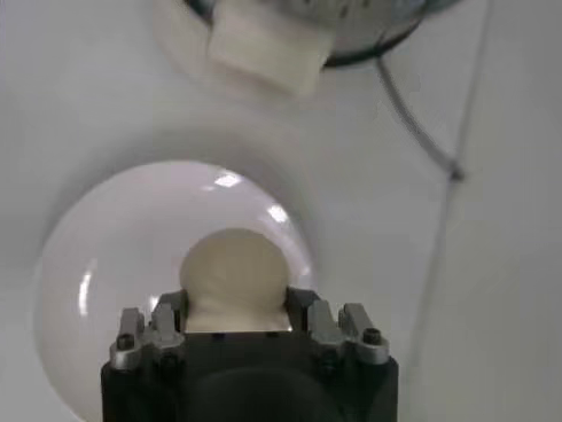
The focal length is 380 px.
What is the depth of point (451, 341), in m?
0.485
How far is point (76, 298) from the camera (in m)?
0.411
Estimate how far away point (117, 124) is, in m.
0.430
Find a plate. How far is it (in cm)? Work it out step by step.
Position in the image: (100, 275)
Edge pixels: (36, 341), (271, 196)
Size in pixels = √((271 − 36)² + (341 − 196)²) = 276 px
Physical size ≈ 29.6 cm
Depth = focal length × physical size / size in pixels = 380 × 29.6 / 276 = 40.8 cm
